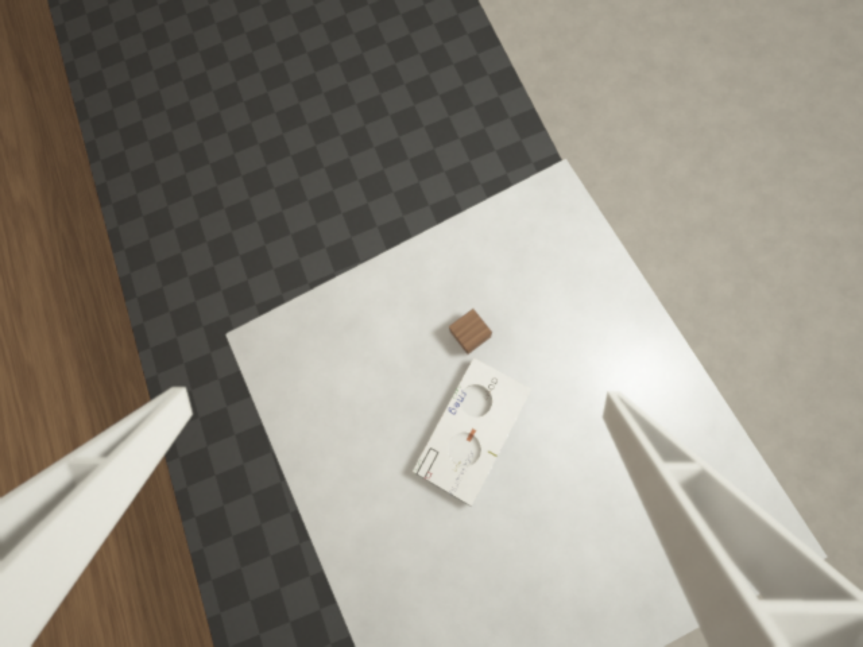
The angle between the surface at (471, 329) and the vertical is 90°.
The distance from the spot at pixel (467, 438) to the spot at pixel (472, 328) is 10.5 cm.
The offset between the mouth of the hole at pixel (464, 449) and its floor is 0.7 cm.
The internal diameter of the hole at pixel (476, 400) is 3.1 cm.
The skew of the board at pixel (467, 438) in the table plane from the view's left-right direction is 61°.
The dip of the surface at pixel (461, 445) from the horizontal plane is 0°.
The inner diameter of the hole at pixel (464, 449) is 3.1 cm.
